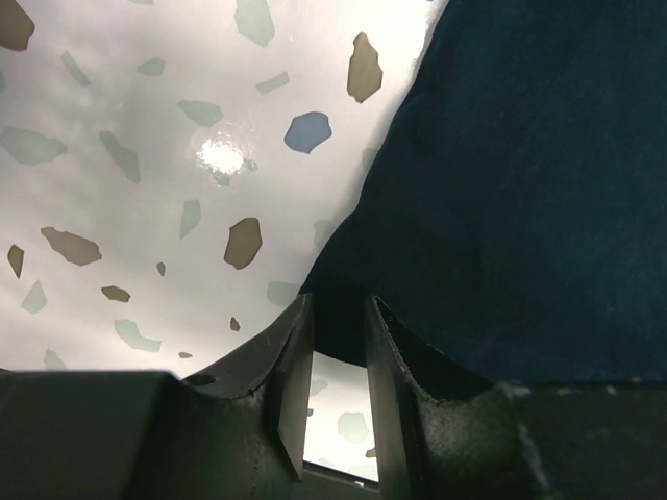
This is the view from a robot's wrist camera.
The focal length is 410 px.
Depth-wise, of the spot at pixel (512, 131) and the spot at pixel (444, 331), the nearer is the spot at pixel (512, 131).
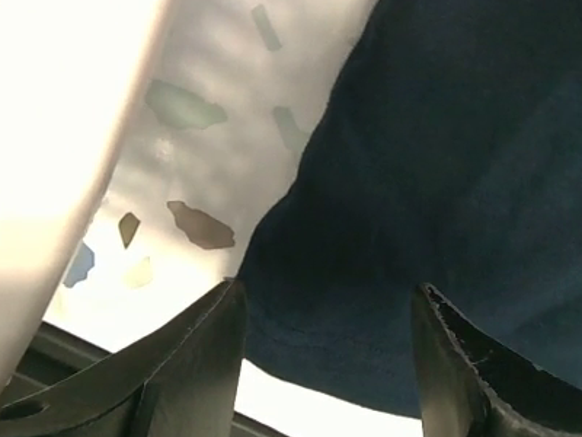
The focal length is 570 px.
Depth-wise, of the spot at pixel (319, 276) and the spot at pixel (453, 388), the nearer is the spot at pixel (453, 388).
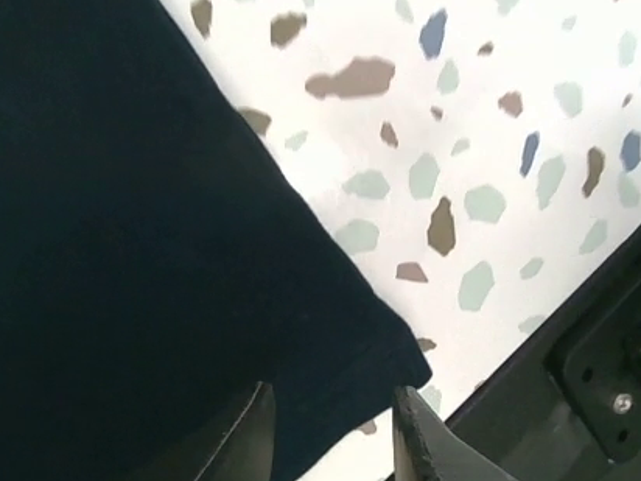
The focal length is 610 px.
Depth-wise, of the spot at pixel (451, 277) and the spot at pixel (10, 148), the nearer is the spot at pixel (10, 148).
